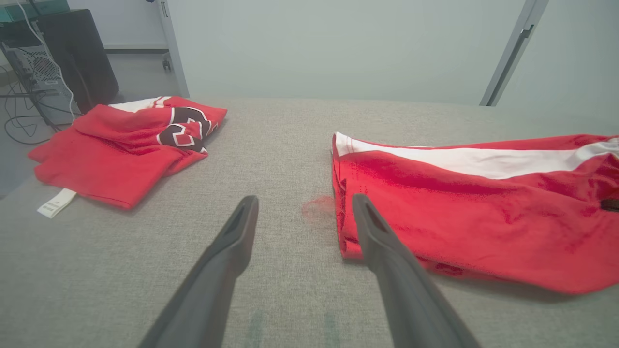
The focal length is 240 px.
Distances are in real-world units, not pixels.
Q1. Pixel (140,212) to pixel (160,282), how far? No need to be exact. Reply in plain English.
A1. The 3D distance between pixel (140,212) and pixel (160,282) comes to 8 cm.

Q2. What's the camera depth reading for pixel (331,184)? No need to be exact. Reply in plain English.
A2. The camera sees pixel (331,184) at a depth of 24 cm.

Q3. At what distance from the camera does pixel (140,212) appear? No need to be exact. Reply in plain English.
A3. Seen from the camera, pixel (140,212) lies at a depth of 21 cm.

